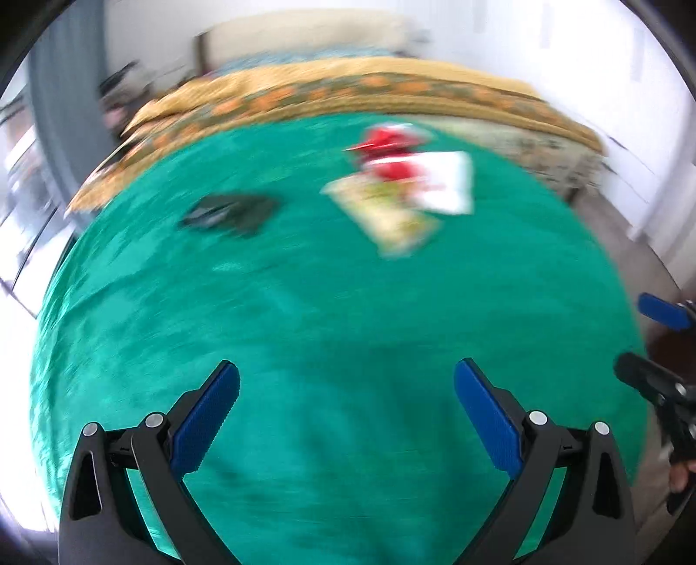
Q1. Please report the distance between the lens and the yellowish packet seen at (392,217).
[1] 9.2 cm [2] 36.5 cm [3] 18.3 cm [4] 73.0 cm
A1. 3

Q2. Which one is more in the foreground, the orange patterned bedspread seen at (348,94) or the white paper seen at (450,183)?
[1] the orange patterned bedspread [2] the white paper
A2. 2

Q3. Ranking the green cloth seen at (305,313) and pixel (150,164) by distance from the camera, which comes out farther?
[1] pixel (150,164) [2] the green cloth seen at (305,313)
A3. 1

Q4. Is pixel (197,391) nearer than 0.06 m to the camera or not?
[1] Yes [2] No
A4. 2

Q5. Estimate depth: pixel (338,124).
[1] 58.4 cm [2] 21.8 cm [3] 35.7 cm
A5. 3

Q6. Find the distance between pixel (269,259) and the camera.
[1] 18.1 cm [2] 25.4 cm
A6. 1

